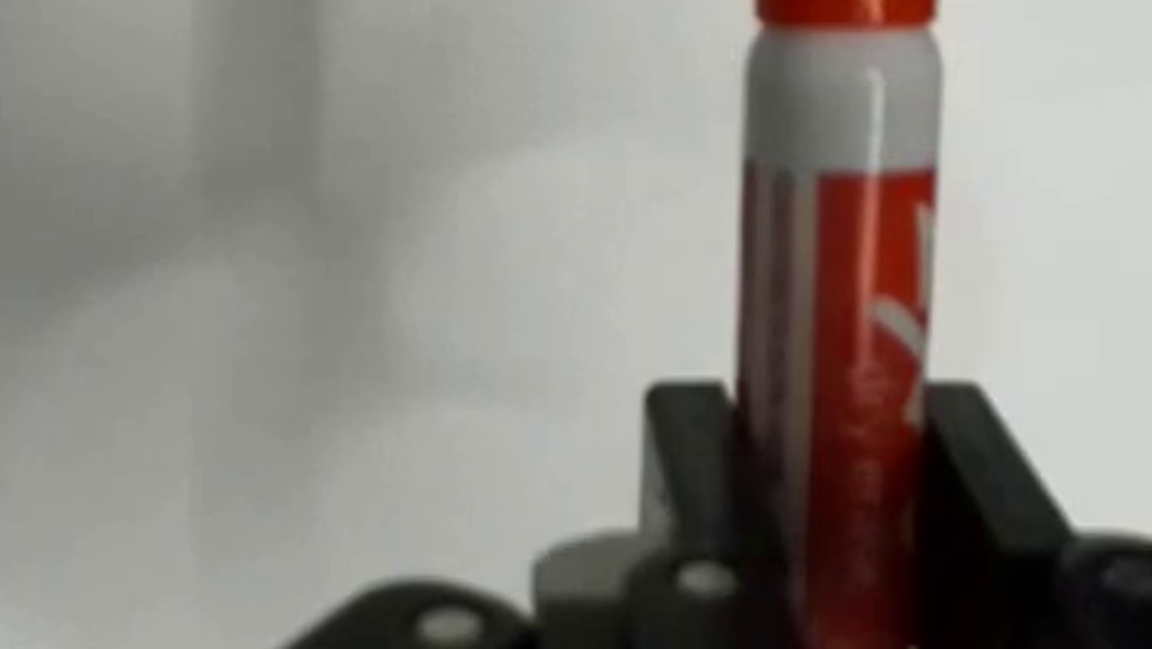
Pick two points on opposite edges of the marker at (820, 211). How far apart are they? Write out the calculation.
True size ≈ 1.6 cm
Edge pixels: (743, 207), (932, 219)
Apparent size = √((932 - 743)² + (219 - 207)²) = 189 px
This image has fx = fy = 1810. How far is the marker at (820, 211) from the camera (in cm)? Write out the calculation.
Distance = focal length · true size / apparent size = 1810 · 1.6 / 189 = 15.3 cm
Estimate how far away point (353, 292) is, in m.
0.271
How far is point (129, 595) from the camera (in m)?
0.277
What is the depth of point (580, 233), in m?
0.278
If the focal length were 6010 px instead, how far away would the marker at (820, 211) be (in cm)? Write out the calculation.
Distance = focal length · true size / apparent size = 6010 · 1.6 / 189 = 50.9 cm
